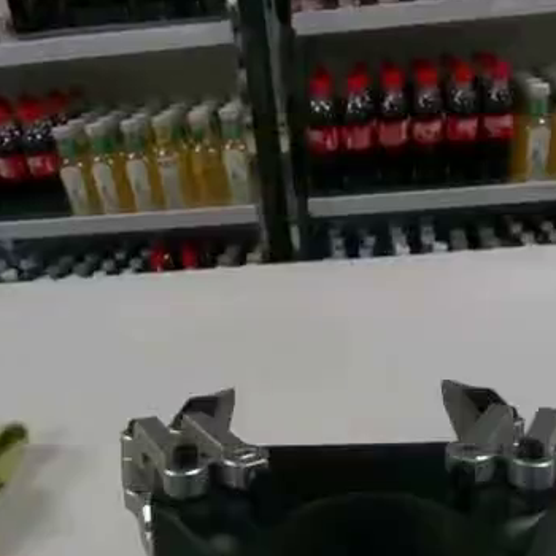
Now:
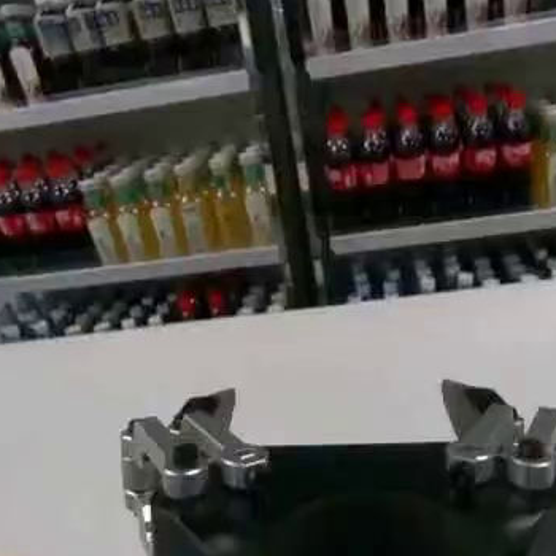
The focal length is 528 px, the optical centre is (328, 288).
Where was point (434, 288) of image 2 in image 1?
[409, 255]
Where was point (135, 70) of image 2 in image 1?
[114, 13]
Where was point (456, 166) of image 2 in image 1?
[437, 134]
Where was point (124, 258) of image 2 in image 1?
[97, 209]
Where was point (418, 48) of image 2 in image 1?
[406, 10]
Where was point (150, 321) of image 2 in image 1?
[122, 276]
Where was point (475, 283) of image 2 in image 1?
[450, 253]
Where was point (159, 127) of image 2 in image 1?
[138, 77]
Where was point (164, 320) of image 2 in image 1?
[137, 275]
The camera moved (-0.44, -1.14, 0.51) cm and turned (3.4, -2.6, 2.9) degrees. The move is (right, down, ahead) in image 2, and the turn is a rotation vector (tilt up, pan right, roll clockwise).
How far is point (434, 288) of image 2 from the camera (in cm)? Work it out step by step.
Same point in image 1: (409, 255)
Lens distortion: small
With the camera's turn undone = (409, 255) rotated by (-3.4, 2.6, -2.9) degrees = (433, 282)
Disparity in y = 282 - 288 = -6 px, too small to triangulate
Depth by eye ≈ 115.3 cm
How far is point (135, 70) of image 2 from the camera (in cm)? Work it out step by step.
Same point in image 1: (114, 13)
Lens distortion: small
With the camera's turn undone = (114, 13) rotated by (-3.4, 2.6, -2.9) degrees = (135, 66)
Disparity in y = 66 - 70 = -4 px, too small to triangulate
Depth by eye ≈ 109.7 cm
